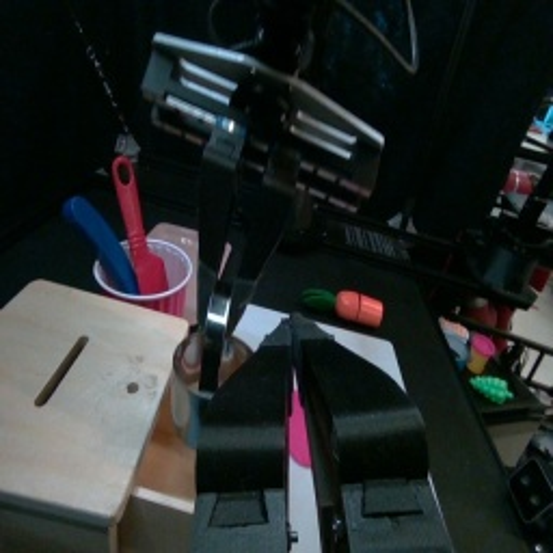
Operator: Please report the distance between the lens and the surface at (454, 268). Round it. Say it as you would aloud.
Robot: ninety centimetres
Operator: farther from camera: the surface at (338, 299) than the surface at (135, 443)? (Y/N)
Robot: Y
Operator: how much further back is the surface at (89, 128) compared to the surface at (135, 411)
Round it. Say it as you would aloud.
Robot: fifty centimetres
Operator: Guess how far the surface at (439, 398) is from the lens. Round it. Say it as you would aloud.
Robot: forty-nine centimetres
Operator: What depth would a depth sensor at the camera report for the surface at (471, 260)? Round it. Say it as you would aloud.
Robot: eighty-four centimetres
